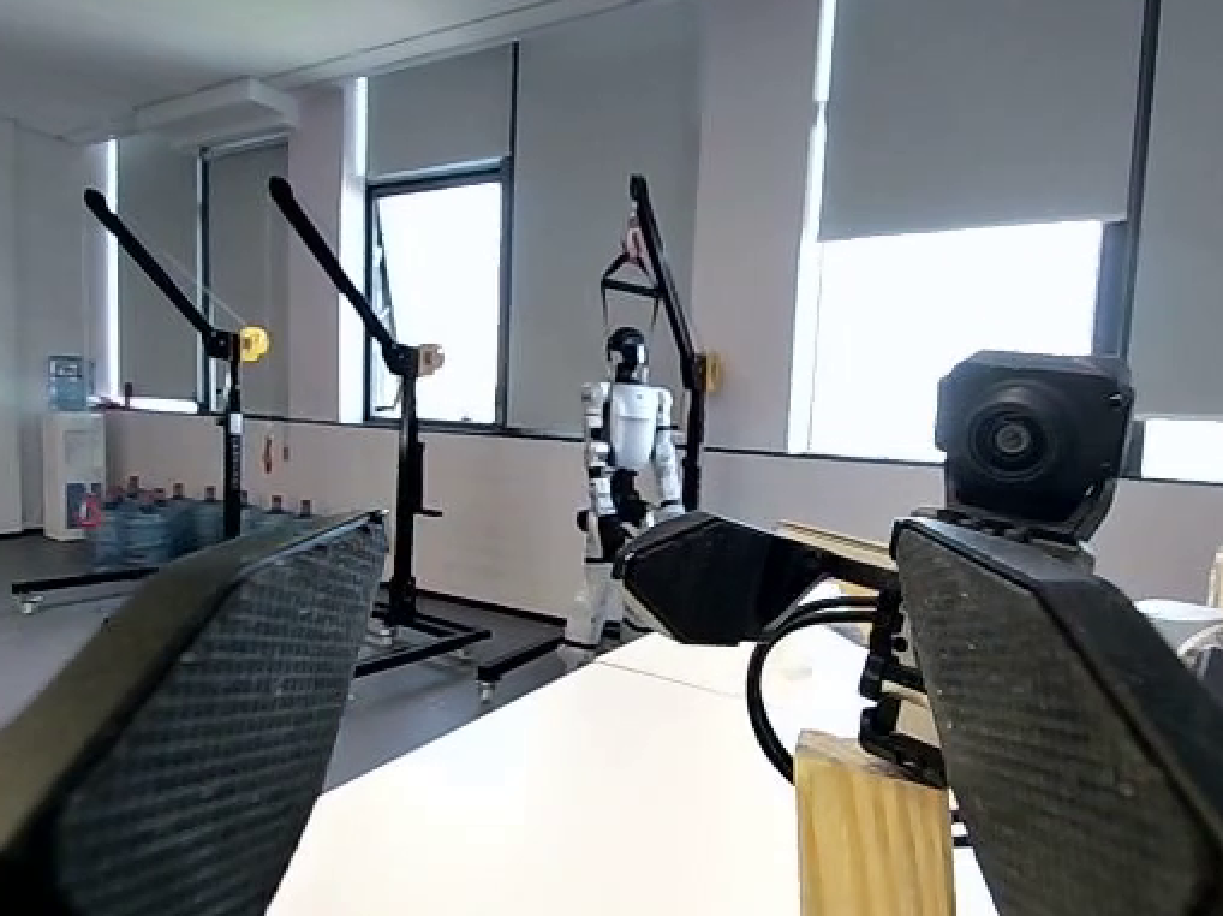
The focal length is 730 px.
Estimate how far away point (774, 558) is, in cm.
18.6
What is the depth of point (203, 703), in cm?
6.0
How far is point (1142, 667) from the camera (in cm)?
6.0
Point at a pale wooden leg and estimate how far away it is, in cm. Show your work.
Pixel: (875, 830)
Edges: (801, 868), (952, 862)
Apparent span = sqrt((952 - 801)**2 + (868 - 862)**2) = 151 px
Real span ~ 3.5 cm
Distance = focal length * real span / apparent span = 730 * 3.5 / 151 = 16.9 cm
